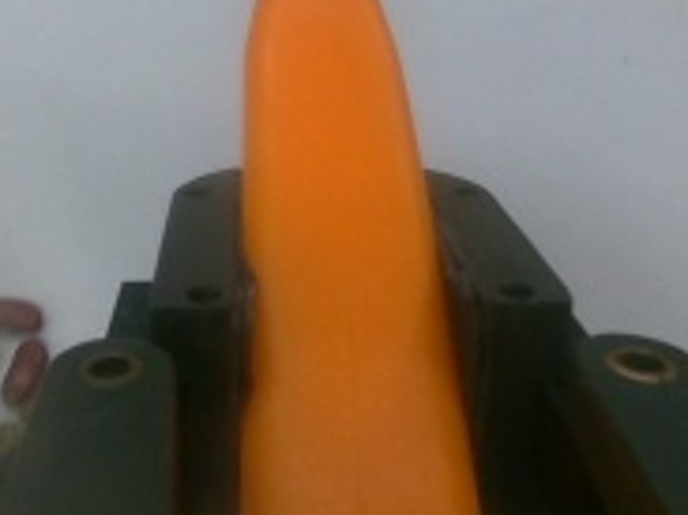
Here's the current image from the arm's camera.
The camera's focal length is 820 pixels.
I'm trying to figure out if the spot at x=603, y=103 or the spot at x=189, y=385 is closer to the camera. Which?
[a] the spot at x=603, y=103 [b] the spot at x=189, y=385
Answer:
[b]
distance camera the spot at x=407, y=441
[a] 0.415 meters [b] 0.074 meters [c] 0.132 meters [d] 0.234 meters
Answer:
[b]
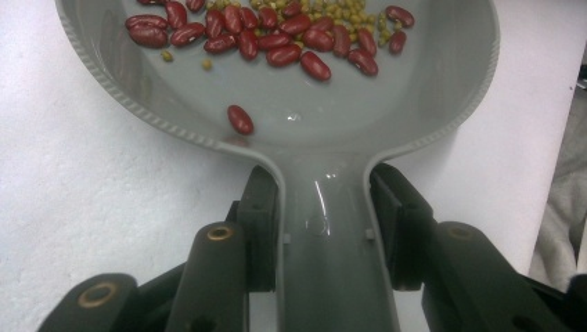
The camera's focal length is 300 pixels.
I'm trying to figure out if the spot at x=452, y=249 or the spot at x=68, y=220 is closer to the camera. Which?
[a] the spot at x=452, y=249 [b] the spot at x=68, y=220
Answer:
[a]
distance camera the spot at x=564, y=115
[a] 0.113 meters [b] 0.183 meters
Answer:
[b]
